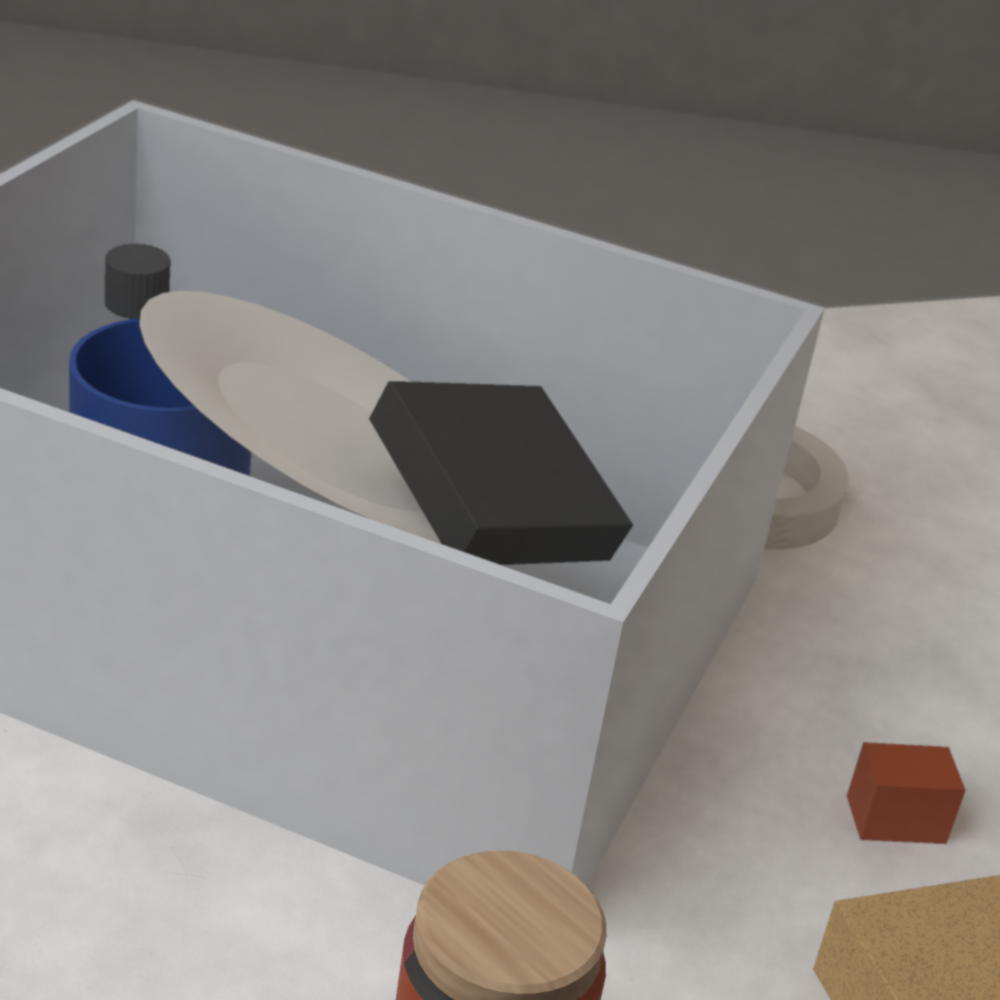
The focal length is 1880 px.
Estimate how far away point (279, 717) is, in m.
0.79
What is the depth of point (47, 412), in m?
0.77
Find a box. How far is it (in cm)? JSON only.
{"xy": [499, 472], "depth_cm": 83.4}
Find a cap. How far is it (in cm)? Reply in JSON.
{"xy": [135, 278], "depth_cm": 94.0}
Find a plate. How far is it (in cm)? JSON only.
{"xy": [285, 397], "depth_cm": 90.4}
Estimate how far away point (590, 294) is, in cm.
97.6
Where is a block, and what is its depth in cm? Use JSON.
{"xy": [905, 793], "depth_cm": 85.3}
